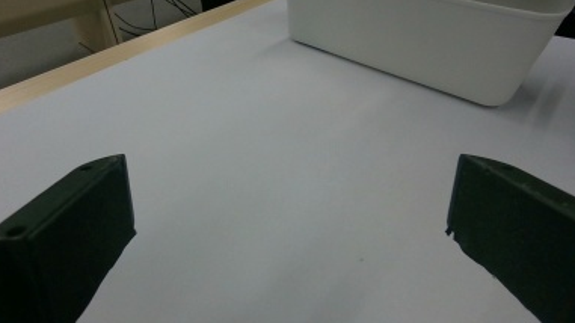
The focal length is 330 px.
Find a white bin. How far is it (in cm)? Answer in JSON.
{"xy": [452, 26], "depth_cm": 30.0}
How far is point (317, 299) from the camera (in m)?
0.19
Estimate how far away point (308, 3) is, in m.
0.39
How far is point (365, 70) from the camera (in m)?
0.39
